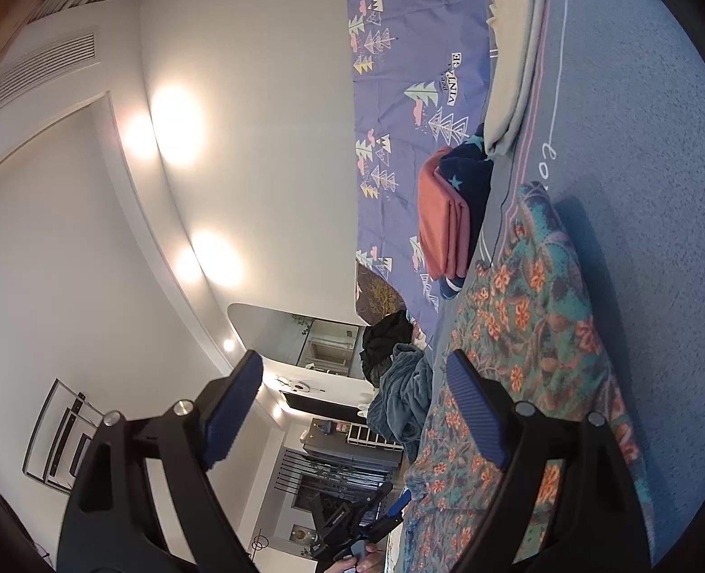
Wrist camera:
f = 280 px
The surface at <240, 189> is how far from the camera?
Approximately 1.5 m.
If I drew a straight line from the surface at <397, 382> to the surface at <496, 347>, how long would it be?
Around 0.9 m, point to point.
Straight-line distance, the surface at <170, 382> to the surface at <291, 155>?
Approximately 2.3 m.
